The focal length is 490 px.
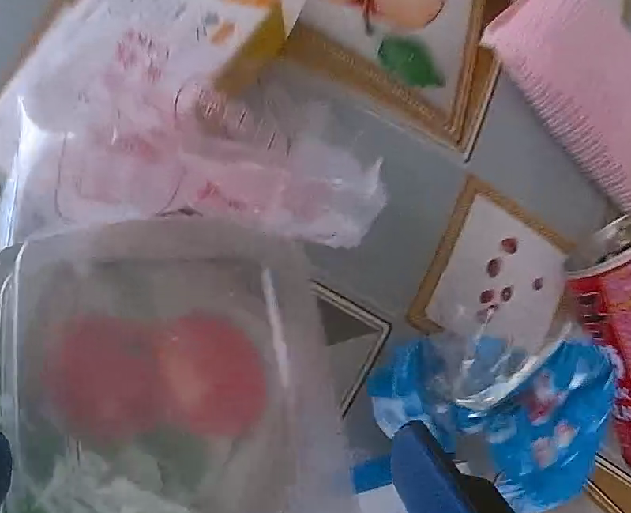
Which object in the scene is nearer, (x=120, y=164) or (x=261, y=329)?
(x=120, y=164)

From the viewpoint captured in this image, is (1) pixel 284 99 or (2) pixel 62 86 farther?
(1) pixel 284 99

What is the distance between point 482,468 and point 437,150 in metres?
0.132

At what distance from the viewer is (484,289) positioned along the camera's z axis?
193 millimetres

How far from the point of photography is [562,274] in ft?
0.646

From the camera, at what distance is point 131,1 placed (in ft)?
0.541

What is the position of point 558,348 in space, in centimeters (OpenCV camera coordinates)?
(7.7, 2.6, 13.7)

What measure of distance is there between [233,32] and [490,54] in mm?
121

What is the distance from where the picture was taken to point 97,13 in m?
0.164

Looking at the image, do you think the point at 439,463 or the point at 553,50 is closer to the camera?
the point at 439,463

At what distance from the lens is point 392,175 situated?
19.5cm

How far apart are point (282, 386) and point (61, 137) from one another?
122 mm

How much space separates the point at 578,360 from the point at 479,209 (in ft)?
0.266

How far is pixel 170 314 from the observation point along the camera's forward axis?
0.171 metres

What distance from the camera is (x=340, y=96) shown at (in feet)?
0.647

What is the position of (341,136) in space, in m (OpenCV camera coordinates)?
(0.012, -0.049, 0.195)

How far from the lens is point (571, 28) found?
0.179 meters
